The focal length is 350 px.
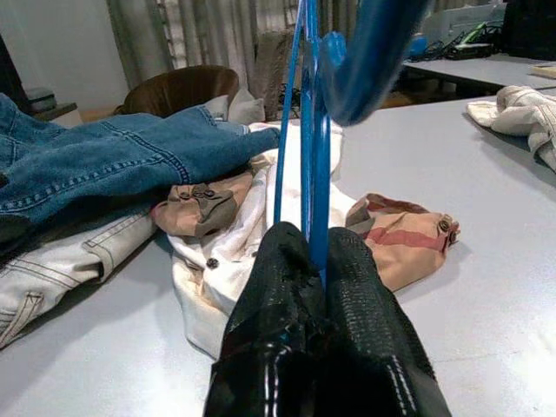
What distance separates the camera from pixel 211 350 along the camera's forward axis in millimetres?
232

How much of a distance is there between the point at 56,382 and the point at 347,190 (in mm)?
336

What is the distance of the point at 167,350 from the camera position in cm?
24.1

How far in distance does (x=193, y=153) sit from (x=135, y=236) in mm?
100

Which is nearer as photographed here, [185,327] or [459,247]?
[185,327]

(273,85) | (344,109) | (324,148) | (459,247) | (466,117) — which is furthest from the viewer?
(273,85)

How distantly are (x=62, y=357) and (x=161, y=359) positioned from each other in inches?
2.89

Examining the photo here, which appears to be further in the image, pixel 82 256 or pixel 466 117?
pixel 466 117

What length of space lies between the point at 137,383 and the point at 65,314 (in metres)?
0.109

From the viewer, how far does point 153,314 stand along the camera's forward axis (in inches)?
10.79

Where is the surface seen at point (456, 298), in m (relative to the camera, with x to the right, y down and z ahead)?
(0.133, 0.069, 0.261)

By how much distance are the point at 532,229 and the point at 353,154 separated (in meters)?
0.269

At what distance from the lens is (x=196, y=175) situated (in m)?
0.350

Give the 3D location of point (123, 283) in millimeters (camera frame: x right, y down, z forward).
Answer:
(-138, 69, 313)

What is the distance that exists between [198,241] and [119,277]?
0.079 meters

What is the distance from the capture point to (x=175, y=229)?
1.056 ft

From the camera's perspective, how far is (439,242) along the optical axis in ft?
0.957

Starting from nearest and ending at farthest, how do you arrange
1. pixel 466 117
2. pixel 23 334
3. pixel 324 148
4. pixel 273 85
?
pixel 324 148 < pixel 23 334 < pixel 466 117 < pixel 273 85

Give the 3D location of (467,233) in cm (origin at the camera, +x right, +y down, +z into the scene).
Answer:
(18.0, 2.6, 33.2)

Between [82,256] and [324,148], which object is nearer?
[324,148]

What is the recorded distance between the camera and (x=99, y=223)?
32.1 cm

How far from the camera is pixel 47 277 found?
266mm

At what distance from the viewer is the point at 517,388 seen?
0.198 metres
